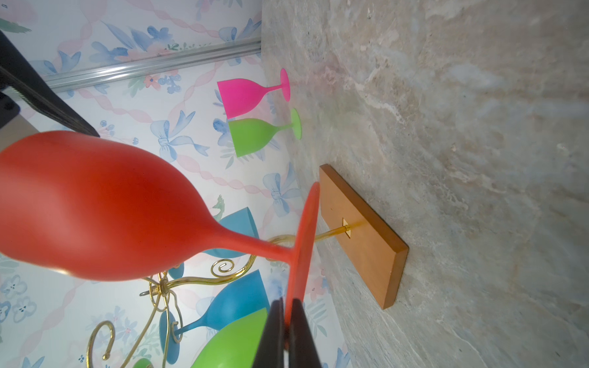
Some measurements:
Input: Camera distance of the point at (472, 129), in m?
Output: That's 0.166 m.
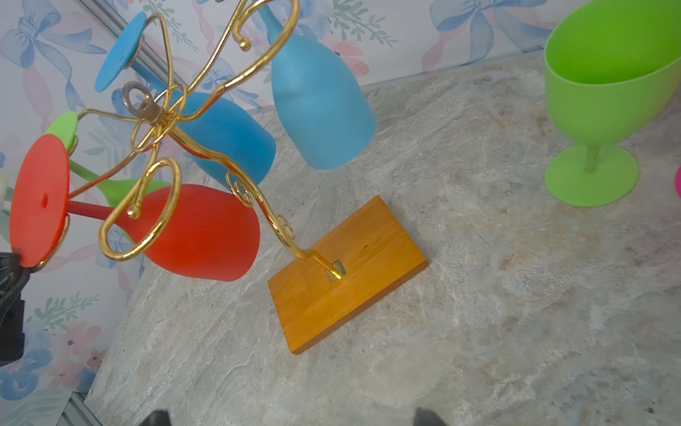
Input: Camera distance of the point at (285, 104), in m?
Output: That's 0.294 m.
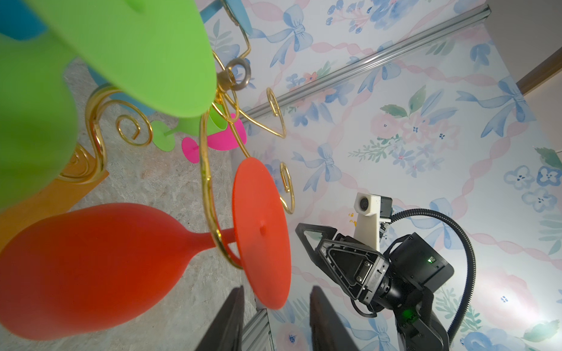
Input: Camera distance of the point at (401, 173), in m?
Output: That's 0.677 m.
